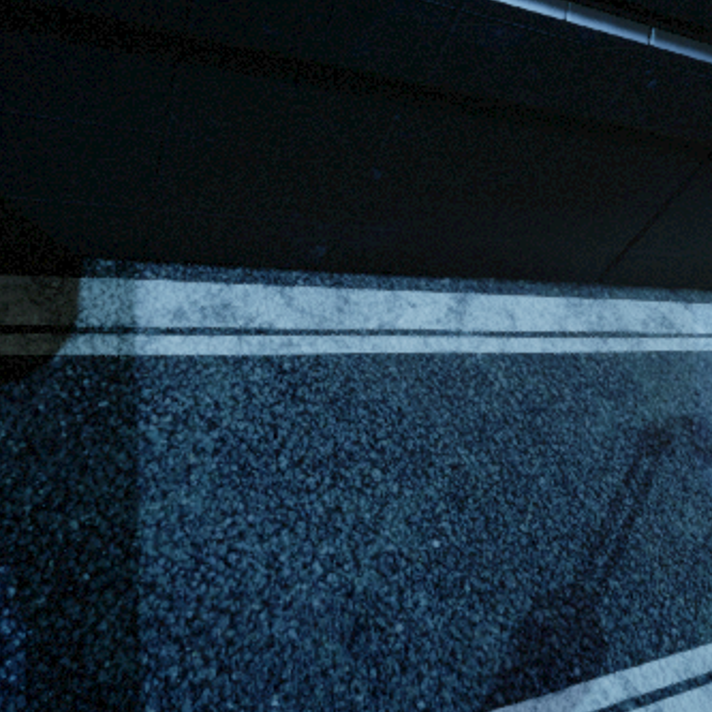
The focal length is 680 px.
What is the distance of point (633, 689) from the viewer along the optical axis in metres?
5.12

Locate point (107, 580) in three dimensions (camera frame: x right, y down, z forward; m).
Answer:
(-1.44, 1.31, 4.55)

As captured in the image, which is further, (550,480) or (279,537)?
(550,480)

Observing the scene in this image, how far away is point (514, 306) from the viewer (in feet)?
22.7

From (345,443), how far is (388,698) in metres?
1.75

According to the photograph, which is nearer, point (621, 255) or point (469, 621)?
point (469, 621)

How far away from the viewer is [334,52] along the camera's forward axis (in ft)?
13.5

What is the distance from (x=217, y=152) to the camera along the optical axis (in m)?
4.94

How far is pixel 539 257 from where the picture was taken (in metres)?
6.79

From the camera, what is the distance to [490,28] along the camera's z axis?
410cm

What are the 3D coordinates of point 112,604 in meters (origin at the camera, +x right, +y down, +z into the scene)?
(-1.39, 1.43, 4.49)

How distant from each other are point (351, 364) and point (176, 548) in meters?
1.97

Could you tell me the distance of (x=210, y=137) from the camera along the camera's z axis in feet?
15.8

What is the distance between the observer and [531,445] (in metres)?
6.04

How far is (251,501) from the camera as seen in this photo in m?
5.05

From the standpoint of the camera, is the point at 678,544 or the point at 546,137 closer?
the point at 546,137

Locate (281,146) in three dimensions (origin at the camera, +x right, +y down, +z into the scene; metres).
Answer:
(-0.52, -1.54, 4.97)

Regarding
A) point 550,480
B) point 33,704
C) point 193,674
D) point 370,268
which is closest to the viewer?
point 33,704

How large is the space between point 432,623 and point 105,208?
3778 millimetres

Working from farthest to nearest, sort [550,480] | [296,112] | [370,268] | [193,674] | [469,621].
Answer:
[370,268], [550,480], [469,621], [296,112], [193,674]

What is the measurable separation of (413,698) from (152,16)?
4.41m

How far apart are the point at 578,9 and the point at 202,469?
13.3 ft

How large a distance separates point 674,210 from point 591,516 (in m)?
3.18
